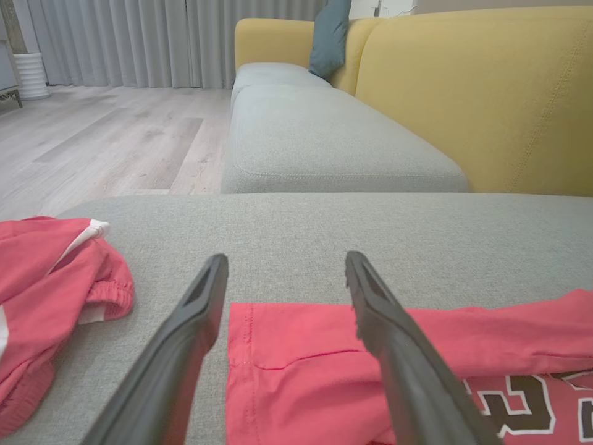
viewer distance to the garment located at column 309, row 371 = 189 mm
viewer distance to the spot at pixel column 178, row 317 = 74 mm
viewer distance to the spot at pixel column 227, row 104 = 2769 mm
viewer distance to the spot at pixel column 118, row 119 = 2133 mm
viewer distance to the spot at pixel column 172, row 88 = 3294 mm
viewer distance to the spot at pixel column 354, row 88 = 1617 mm
